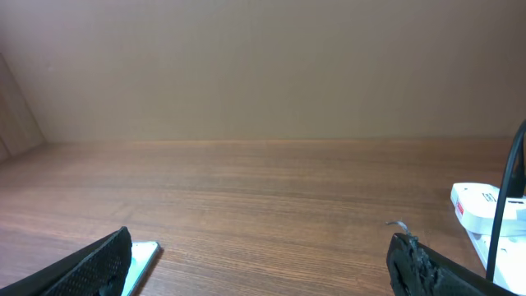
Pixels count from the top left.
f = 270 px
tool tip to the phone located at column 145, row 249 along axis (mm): 194
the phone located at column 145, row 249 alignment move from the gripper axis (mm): left 157, then down 202
